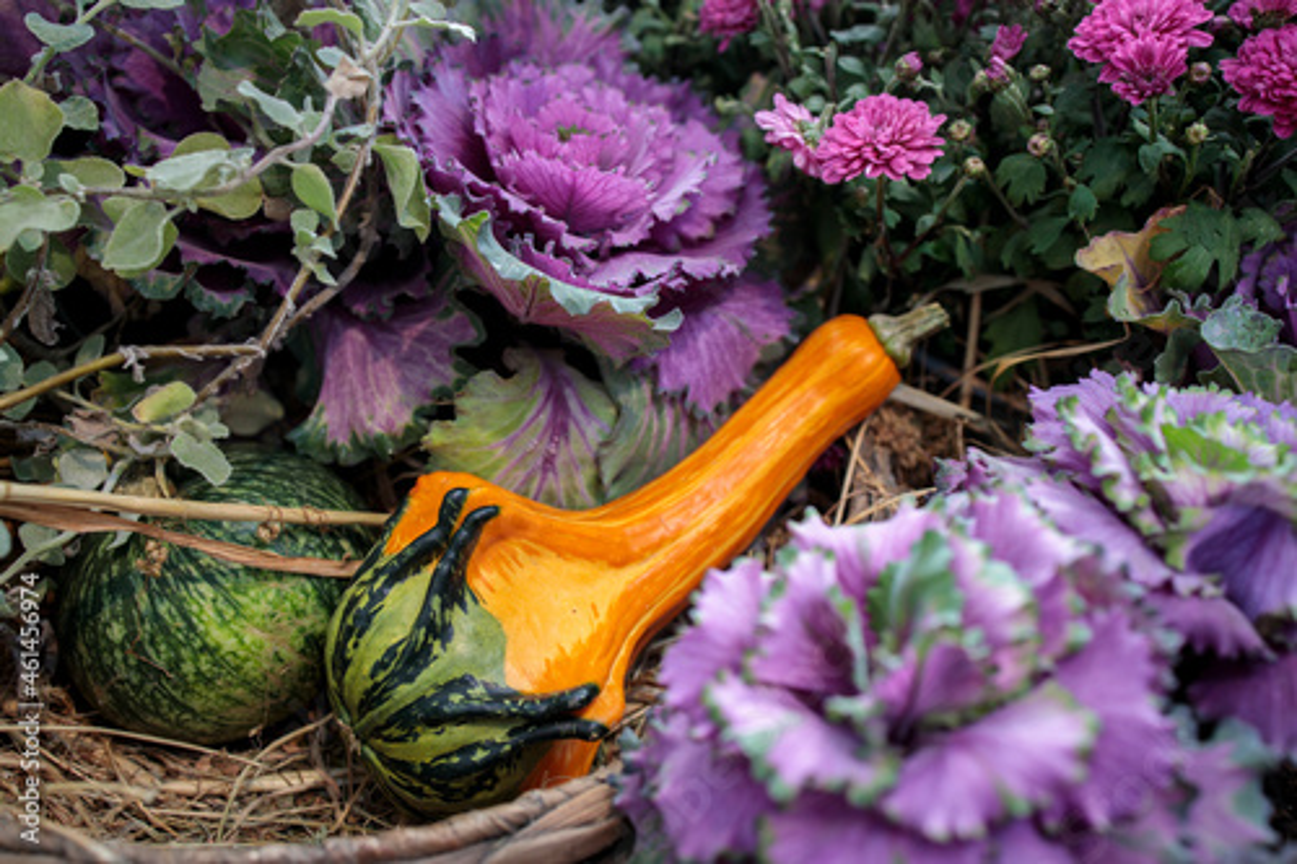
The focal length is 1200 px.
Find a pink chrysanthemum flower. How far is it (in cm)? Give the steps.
Location: (880, 141)
Edges: (815, 154), (945, 118)
Apparent size = √((945 - 815)² + (154 - 118)²) = 135 px
True size ≈ 4.5 cm
Depth = focal length × true size / apparent size = 1200 × 4.5 / 135 = 40.0 cm
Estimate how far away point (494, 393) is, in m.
0.442
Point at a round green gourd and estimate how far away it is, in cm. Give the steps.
Location: (208, 613)
Edges: (92, 704), (359, 499)
Apparent size = √((359 - 92)² + (704 - 499)²) = 337 px
True size ≈ 11.0 cm
Depth = focal length × true size / apparent size = 1200 × 11.0 / 337 = 39.2 cm
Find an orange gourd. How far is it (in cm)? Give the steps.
Location: (566, 587)
Edges: (359, 738), (940, 312)
Apparent size = √((940 - 359)² + (738 - 312)²) = 720 px
True size ≈ 23.2 cm
Depth = focal length × true size / apparent size = 1200 × 23.2 / 720 = 38.7 cm
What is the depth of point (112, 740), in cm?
41.5
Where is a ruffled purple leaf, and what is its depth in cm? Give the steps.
Location: (553, 294)
Edges: (442, 224), (662, 346)
Apparent size = √((662 - 442)² + (346 - 224)²) = 252 px
True size ≈ 8.5 cm
Depth = focal length × true size / apparent size = 1200 × 8.5 / 252 = 40.5 cm
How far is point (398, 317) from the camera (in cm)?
45.2
